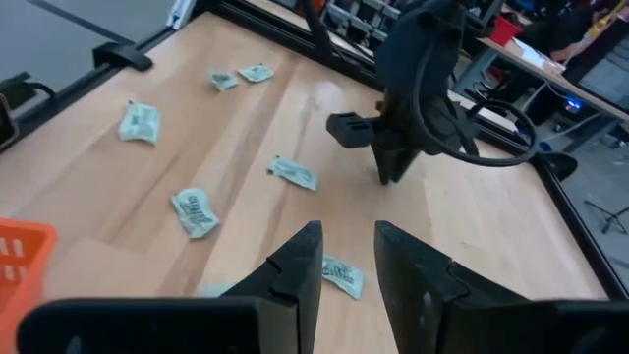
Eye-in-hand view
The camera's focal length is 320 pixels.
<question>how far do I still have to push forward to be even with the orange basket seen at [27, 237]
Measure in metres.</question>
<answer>0.055 m in the pointing direction.</answer>
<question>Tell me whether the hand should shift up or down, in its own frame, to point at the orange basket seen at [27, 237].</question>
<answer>Move the gripper down.</answer>
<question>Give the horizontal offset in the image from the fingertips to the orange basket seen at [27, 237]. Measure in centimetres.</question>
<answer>I'd say 17.0 cm left.</answer>
